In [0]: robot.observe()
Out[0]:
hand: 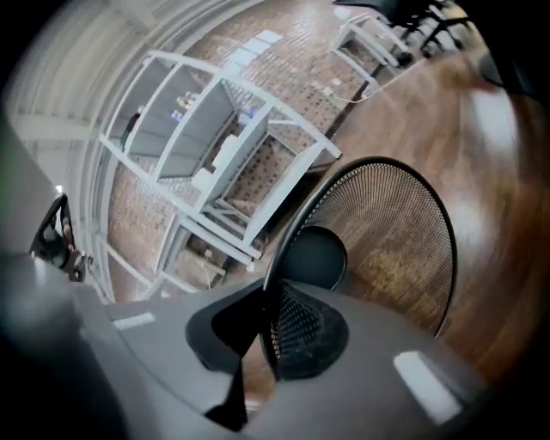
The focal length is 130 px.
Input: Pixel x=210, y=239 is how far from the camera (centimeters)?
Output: Roughly 91.3 cm.
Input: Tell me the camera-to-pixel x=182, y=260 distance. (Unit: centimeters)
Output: Its depth is about 158.4 cm.
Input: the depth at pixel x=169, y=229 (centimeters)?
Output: Depth: 84.5 cm.
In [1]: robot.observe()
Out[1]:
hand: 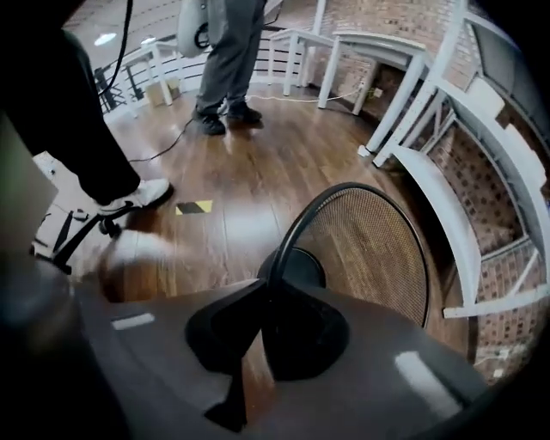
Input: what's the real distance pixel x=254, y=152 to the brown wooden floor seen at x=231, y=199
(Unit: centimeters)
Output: Roughly 27.6 cm.
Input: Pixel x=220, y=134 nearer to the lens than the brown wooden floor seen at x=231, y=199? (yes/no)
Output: No
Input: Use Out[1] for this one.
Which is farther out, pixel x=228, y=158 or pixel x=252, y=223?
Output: Pixel x=228, y=158, by depth.
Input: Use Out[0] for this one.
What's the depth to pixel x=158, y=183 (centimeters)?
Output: Approximately 71.3 cm.
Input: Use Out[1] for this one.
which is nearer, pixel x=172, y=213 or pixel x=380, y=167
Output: Pixel x=172, y=213, I think.
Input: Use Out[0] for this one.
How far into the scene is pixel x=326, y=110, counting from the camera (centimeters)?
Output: Roughly 111.2 cm.
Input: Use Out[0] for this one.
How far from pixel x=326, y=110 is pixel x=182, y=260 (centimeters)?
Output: About 261.5 cm.
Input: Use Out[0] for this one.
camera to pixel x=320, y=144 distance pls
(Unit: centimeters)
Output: I'd estimate 74.3 cm.
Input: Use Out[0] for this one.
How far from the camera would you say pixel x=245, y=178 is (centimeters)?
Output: The camera is 131.6 cm from pixel x=245, y=178.
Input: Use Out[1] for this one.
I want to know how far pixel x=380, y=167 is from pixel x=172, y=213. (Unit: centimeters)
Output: About 108.5 cm.
